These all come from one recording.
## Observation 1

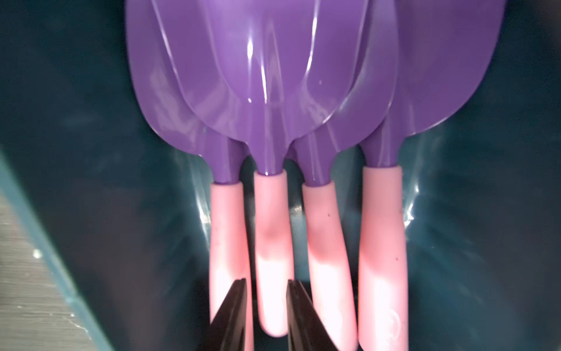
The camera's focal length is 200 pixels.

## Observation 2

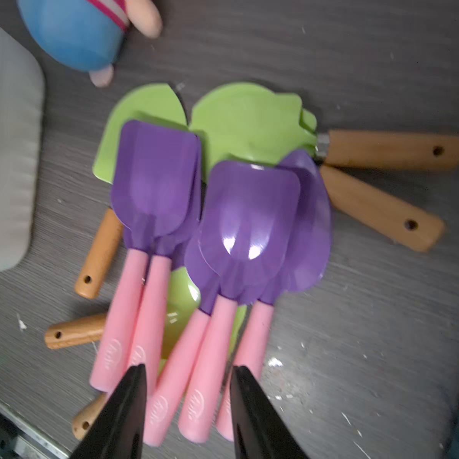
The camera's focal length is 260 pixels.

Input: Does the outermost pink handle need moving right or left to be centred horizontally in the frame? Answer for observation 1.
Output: Left.
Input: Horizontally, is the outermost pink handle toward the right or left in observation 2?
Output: Left.
